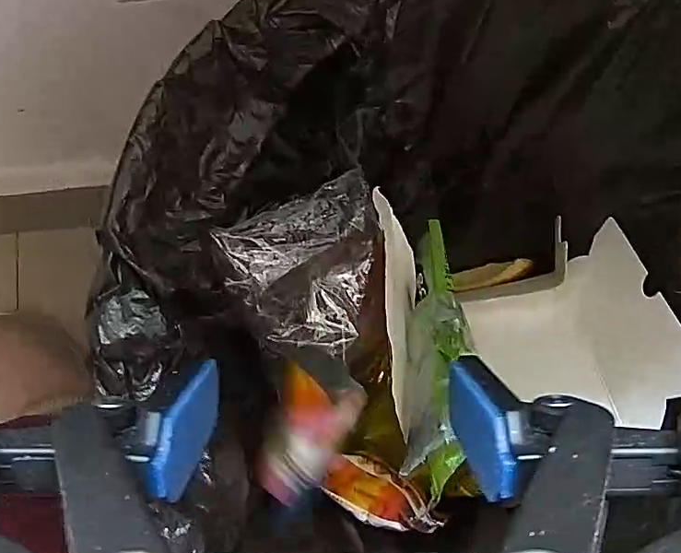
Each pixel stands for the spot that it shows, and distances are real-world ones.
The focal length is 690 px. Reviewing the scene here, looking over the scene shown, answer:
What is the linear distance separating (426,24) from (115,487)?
0.837ft

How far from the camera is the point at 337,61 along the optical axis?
0.820 ft

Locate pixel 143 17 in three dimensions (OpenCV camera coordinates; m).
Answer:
(-0.108, -0.139, 0.345)

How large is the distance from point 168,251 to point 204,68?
5.8 centimetres

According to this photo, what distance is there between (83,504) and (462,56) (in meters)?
0.285

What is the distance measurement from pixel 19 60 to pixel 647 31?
1.115ft

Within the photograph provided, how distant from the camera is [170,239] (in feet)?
0.664

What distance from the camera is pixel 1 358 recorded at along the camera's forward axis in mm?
519

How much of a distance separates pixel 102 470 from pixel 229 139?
0.512 ft

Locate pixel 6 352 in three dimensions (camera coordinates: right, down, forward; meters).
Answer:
(-0.274, 0.068, 0.521)

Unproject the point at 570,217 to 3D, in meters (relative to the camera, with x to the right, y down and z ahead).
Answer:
(0.123, -0.030, 0.354)

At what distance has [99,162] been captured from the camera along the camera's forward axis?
0.497m

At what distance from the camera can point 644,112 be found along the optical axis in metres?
0.301

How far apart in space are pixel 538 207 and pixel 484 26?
0.110m

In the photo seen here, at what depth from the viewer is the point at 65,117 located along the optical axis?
429 millimetres

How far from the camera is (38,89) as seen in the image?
1.292ft

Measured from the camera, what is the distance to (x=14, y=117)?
0.419m

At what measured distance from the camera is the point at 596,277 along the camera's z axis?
33.7cm
